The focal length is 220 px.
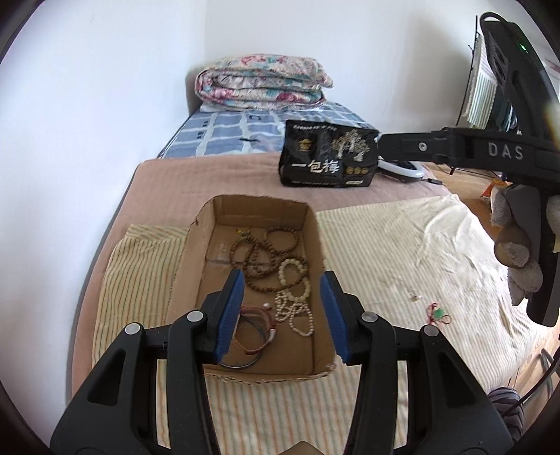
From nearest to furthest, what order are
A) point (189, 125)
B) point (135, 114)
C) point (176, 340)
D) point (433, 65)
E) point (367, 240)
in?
point (176, 340) < point (367, 240) < point (135, 114) < point (189, 125) < point (433, 65)

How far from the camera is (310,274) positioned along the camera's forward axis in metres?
0.295

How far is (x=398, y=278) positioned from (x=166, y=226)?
0.419m

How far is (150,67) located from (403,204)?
0.834m

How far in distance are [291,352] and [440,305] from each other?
0.267 meters

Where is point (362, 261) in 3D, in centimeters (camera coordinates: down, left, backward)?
(6.8, -13.6, -33.9)

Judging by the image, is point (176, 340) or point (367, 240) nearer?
point (176, 340)

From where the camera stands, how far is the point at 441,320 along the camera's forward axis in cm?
25.1

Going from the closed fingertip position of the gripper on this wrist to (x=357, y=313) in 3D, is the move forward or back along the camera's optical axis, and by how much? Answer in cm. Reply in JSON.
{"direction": "back", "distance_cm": 5.3}

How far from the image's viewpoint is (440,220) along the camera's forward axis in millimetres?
437

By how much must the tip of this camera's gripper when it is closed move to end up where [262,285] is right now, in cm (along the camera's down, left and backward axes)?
(5.5, 2.5, -16.1)

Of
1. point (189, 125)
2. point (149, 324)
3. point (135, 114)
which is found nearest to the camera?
point (149, 324)

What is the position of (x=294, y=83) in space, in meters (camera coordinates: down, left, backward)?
(-0.731, -0.072, -0.984)

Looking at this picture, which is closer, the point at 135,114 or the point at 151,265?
the point at 151,265

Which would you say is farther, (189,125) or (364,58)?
(364,58)

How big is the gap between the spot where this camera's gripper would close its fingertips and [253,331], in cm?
15.3

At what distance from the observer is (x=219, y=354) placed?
6.4cm

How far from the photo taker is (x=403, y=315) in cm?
26.5

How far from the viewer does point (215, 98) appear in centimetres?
94.8

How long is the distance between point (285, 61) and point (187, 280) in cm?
111.7

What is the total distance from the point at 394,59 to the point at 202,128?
1.684 m

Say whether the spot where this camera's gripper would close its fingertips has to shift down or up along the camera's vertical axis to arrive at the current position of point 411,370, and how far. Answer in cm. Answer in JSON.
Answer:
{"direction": "down", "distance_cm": 2.1}

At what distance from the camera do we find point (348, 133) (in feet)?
1.452

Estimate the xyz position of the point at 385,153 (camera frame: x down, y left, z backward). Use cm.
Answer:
(-4.6, -7.1, -12.9)

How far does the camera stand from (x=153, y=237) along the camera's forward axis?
33.4 centimetres

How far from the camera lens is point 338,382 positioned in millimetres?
199

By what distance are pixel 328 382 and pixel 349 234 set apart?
259 mm
